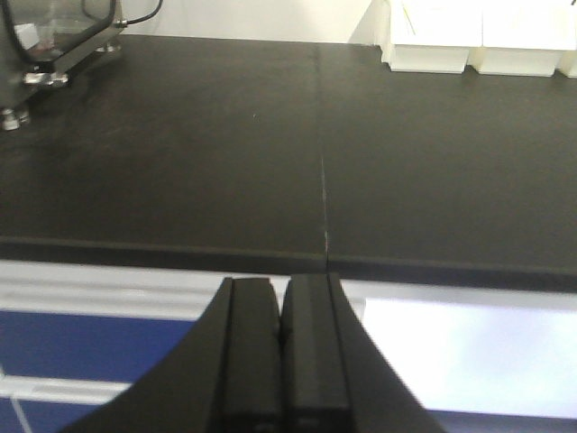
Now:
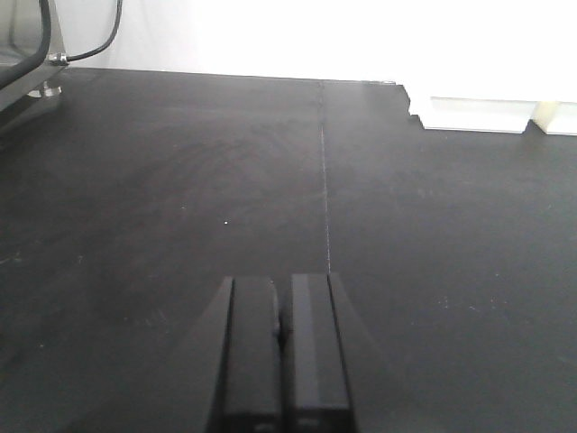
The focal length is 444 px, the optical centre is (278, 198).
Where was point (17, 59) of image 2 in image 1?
[91, 23]
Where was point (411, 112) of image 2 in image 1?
[382, 60]
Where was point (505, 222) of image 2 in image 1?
[435, 115]
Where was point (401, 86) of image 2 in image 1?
[377, 46]
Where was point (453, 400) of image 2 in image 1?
[384, 178]
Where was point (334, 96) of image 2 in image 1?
[326, 52]
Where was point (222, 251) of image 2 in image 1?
[252, 127]
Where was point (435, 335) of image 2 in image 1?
[379, 158]
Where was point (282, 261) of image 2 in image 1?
[290, 131]
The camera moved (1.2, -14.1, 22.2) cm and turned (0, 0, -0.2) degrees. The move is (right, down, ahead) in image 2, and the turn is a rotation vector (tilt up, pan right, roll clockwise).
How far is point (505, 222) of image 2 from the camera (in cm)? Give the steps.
Same point in image 1: (435, 115)
Lens distortion: small
Corrected for the turn = (435, 115) rotated by (0, 0, 0.2) degrees = (435, 116)
Parallax in y = 116 - 222 = -106 px
Pixels from centre = 116 - 198 = -82 px
Depth = (focal length * move down - pixels from centre * move ahead) / parallax = (444 * (-14.1) - (-82) * 22.2) / (-106) = (-6260.4 - (-1820.4)) / (-106) = -4440 / (-106) = 41.9 cm
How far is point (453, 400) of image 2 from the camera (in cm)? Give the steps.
Same point in image 1: (384, 178)
Lens distortion: small
Corrected for the turn = (384, 178) rotated by (0, 0, 0.2) degrees = (384, 178)
Parallax in y = 178 - 400 = -222 px
Pixels from centre = 178 - 198 = -20 px
Depth = (focal length * move down - pixels from centre * move ahead) / parallax = (444 * (-14.1) - (-20) * 22.2) / (-222) = (-6260.4 - (-444)) / (-222) = -5816.4 / (-222) = 26.2 cm
